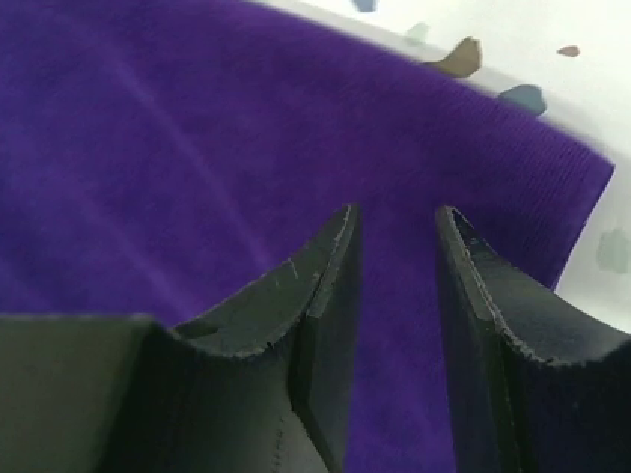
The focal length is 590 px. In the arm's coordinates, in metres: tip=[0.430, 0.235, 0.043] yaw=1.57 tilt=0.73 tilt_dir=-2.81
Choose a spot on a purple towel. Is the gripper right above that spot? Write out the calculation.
Purple towel: pixel (130, 133)
Where the gripper would land: (423, 192)
Gap right in the picture ~ -0.100 m
Gap up in the picture ~ 0.014 m
Picture right, in the arm's axes = (cos(yaw), sin(yaw)) = (cos(1.57), sin(1.57)) = (0.001, 1.000)
Picture up, in the arm's axes = (-sin(yaw), cos(yaw)) = (-1.000, 0.001)
Move = gap right * picture right + gap up * picture up = -0.100 * (0.001, 1.000) + 0.014 * (-1.000, 0.001) = (-0.014, -0.100) m
New position = tip + move = (0.430, 0.235) + (-0.014, -0.100) = (0.416, 0.135) m
Distance to move = sqrt((-0.014)**2 + (-0.100)**2) = 0.101 m
Lined up (within 0.02 m)? 0.101 >= 0.02, so no
